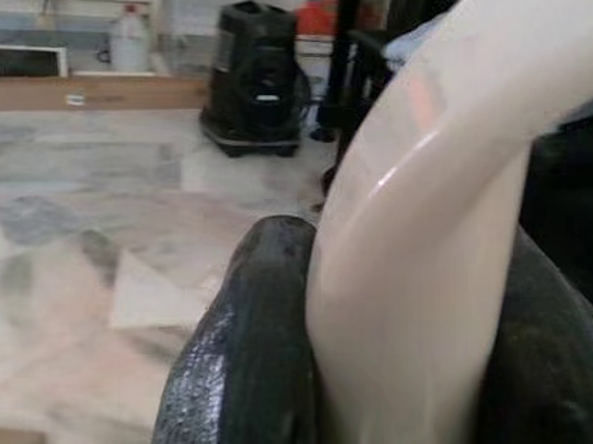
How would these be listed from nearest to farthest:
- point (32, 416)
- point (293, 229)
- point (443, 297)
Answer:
point (443, 297) < point (293, 229) < point (32, 416)

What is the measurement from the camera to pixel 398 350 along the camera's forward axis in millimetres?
58

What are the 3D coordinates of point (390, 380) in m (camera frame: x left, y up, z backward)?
(-0.010, -0.017, -0.060)

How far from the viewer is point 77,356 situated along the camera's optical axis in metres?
0.985

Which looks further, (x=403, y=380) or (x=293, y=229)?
(x=293, y=229)

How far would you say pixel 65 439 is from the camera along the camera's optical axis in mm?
857

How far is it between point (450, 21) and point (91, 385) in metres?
0.990

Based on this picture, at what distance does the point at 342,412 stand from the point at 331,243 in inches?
0.84

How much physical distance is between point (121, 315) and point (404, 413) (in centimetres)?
109.0

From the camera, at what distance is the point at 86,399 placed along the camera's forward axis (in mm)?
916

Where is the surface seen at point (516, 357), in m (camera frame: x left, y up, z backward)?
(-0.023, -0.014, -0.059)

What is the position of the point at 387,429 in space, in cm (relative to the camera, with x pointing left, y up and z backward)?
(-1.0, -2.4, -6.4)

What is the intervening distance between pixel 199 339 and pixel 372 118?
31mm

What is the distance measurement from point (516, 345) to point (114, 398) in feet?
3.162

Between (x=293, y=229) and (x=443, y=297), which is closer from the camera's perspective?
(x=443, y=297)

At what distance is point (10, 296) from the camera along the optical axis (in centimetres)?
108.7

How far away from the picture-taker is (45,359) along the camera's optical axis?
3.191 feet

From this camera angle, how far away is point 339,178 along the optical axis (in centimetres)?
5.9

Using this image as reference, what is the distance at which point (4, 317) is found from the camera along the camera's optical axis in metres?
1.040

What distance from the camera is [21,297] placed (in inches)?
42.82

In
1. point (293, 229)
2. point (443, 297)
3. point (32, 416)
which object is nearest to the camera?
point (443, 297)
